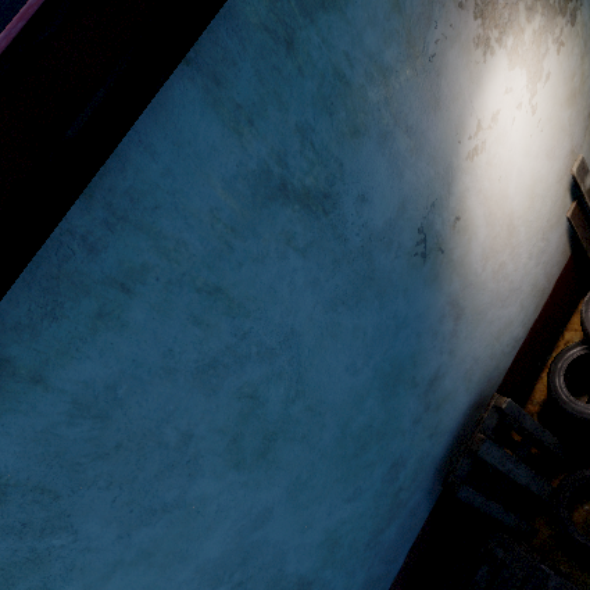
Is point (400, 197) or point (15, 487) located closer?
point (15, 487)

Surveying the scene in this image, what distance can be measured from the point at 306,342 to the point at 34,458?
3.27 feet

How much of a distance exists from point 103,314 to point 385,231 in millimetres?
1207

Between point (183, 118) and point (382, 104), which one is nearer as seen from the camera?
point (183, 118)

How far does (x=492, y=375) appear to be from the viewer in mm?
3228

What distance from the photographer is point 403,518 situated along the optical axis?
2942 millimetres

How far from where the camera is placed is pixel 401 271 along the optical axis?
2.16m

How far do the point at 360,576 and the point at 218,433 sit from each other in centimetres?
185

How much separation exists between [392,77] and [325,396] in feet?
4.52

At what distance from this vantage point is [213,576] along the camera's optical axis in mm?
1909

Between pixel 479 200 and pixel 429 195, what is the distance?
48 centimetres

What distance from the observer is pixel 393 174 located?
1.94 metres

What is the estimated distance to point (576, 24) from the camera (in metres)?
2.57

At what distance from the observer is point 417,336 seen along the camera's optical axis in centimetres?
241

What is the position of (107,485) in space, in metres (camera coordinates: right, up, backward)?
(-0.60, -0.63, -1.49)

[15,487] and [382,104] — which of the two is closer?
[15,487]

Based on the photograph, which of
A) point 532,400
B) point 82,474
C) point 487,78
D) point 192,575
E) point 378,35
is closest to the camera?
point 82,474

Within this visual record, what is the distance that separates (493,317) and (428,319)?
0.82m

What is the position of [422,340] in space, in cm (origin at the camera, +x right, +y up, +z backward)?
(73, -27, -246)

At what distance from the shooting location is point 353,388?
85.5 inches

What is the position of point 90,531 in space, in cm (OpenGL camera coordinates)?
(-66, -78, -150)

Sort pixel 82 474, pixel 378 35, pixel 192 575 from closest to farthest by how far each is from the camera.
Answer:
pixel 82 474
pixel 378 35
pixel 192 575

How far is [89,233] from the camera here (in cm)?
127
